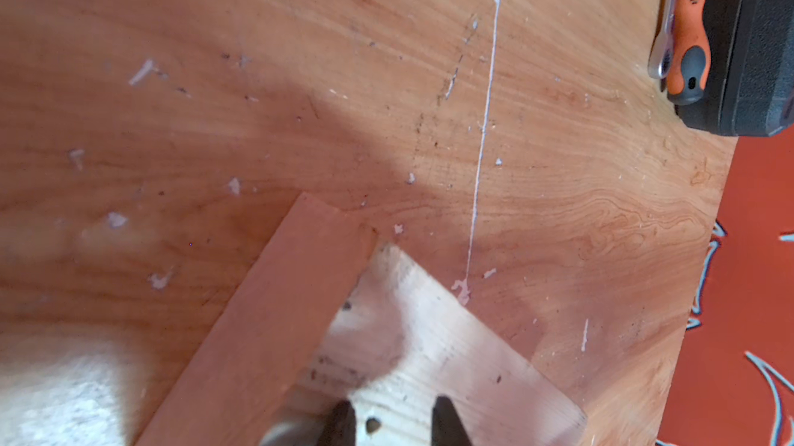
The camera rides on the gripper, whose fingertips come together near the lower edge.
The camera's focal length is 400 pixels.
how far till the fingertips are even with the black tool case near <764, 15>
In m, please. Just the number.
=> 0.237
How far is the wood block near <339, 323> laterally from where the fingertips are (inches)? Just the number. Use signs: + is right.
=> -0.4
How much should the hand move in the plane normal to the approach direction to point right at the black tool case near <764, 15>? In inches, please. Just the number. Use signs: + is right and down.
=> [10.2, -2.5]
